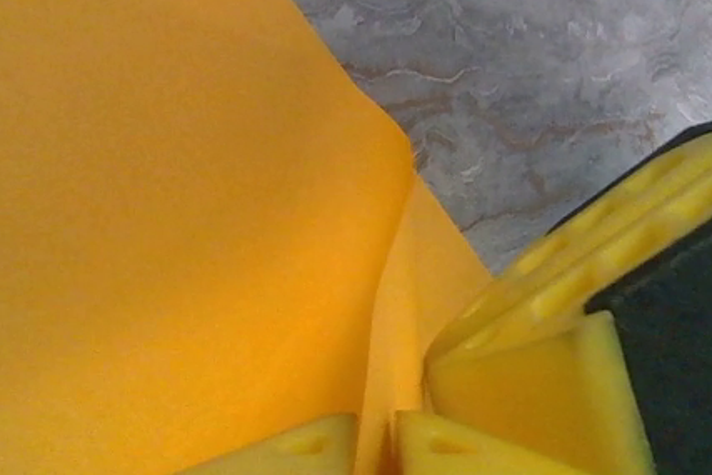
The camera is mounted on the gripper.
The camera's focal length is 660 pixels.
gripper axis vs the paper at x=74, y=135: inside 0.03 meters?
no
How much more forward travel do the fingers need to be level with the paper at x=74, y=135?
0.030 meters
